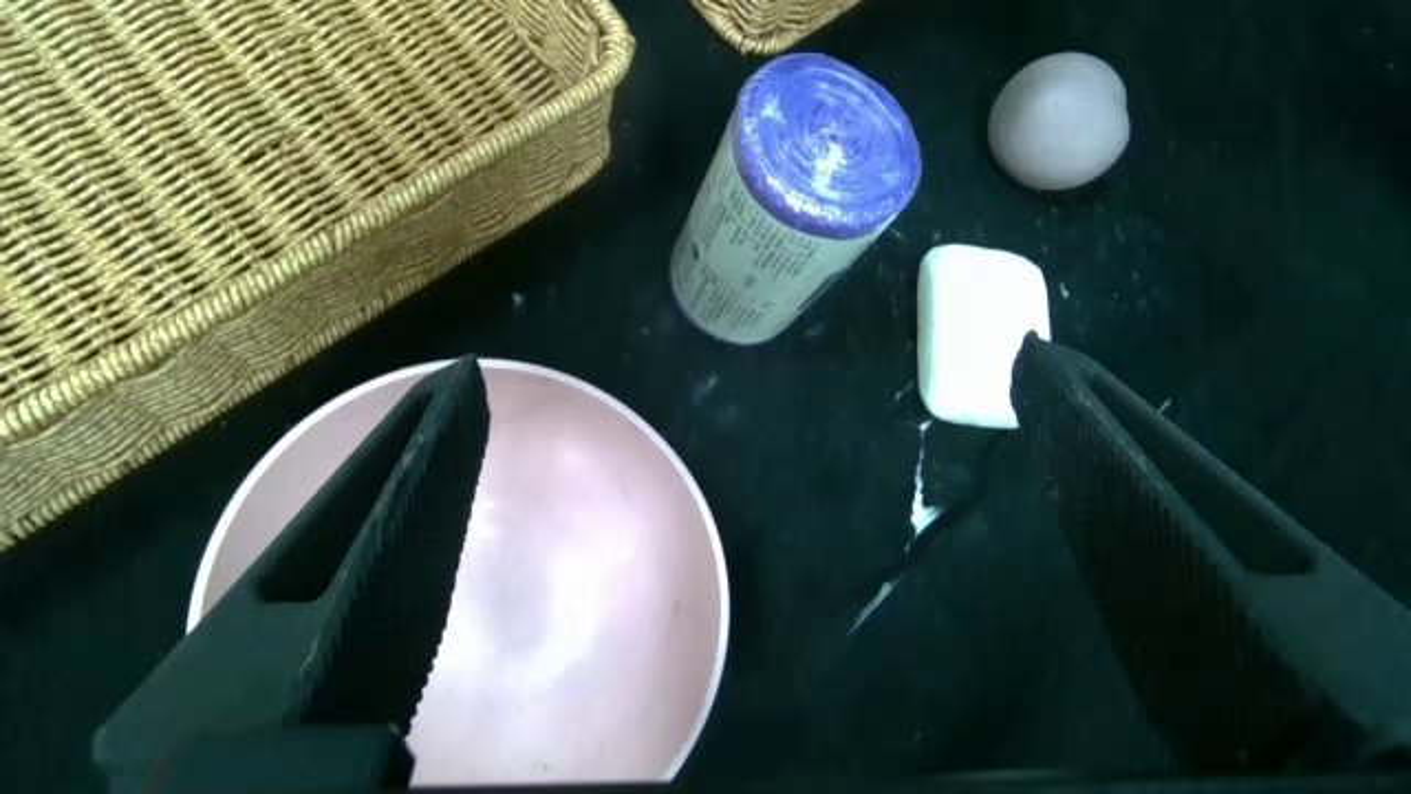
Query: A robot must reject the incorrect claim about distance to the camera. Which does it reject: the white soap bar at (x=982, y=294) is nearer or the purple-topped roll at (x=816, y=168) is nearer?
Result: the white soap bar is nearer
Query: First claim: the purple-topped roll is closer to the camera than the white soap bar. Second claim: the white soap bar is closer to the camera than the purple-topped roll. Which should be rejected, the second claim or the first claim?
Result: the second claim
